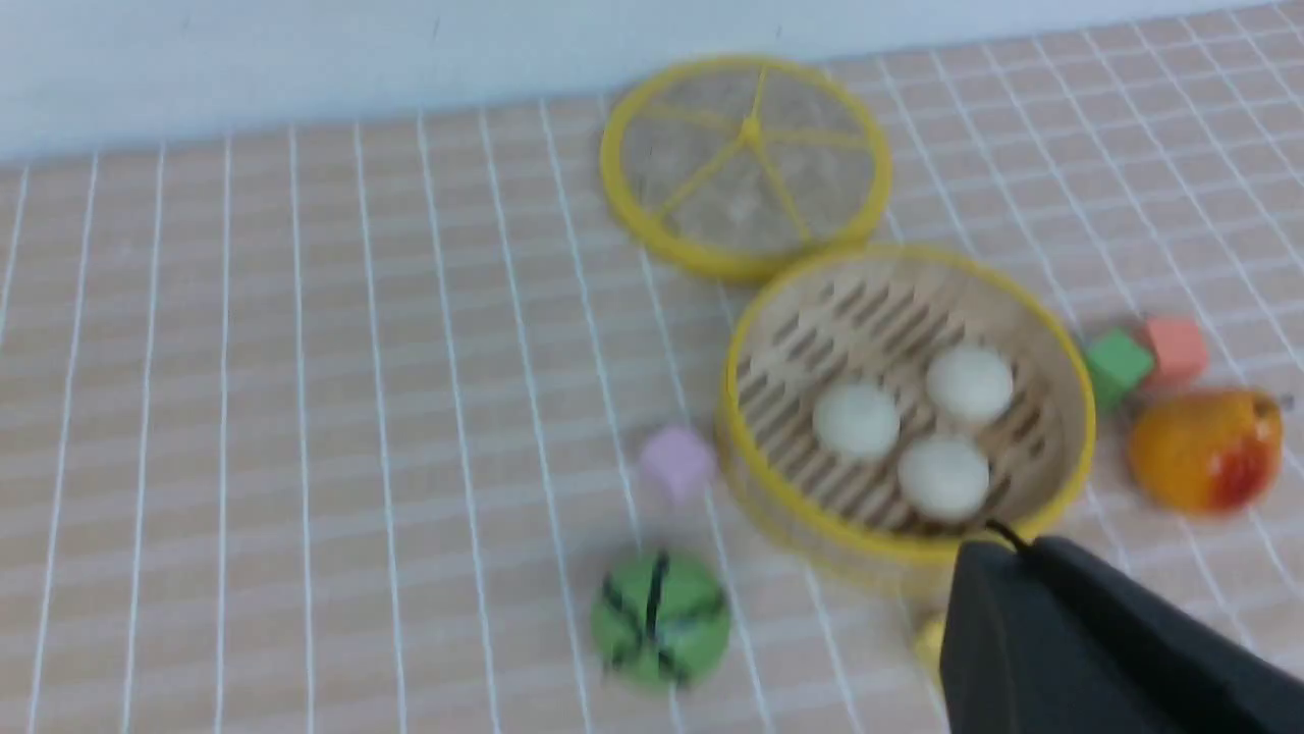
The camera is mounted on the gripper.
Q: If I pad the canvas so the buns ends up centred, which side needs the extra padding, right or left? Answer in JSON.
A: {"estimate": "right"}
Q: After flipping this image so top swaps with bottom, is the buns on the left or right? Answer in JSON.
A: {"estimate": "right"}
